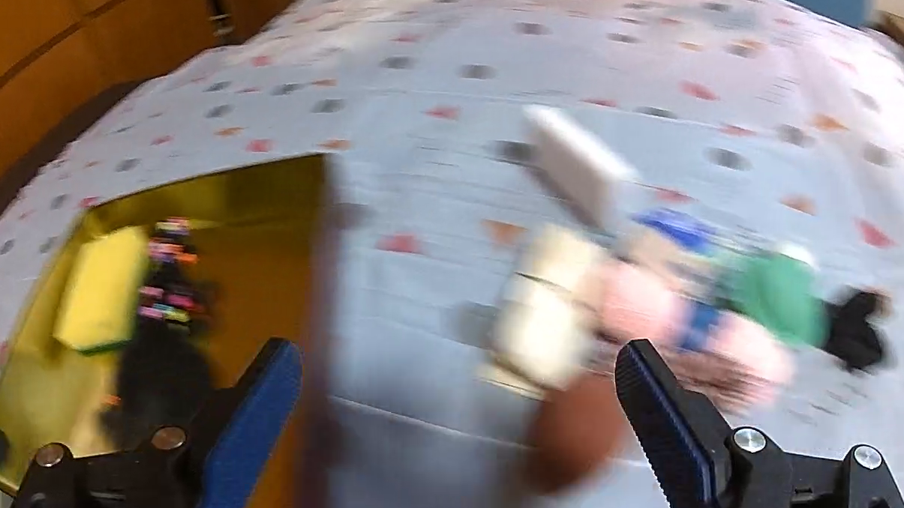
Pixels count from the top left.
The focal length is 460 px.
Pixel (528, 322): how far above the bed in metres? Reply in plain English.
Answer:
Its height is 0.027 meters.
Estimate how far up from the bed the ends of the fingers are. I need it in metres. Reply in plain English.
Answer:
I'd estimate 0.126 meters.
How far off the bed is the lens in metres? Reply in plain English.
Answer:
The camera is at 0.241 meters.
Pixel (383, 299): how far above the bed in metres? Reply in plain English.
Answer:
Its height is 0.000 meters.
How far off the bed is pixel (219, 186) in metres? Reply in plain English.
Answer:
It's 0.035 meters up.
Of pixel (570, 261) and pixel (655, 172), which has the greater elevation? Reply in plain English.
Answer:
Pixel (570, 261) is higher.
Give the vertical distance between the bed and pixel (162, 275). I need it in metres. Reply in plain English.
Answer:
Its height is 0.039 meters.
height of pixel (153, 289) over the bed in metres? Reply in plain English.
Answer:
Its height is 0.037 meters.
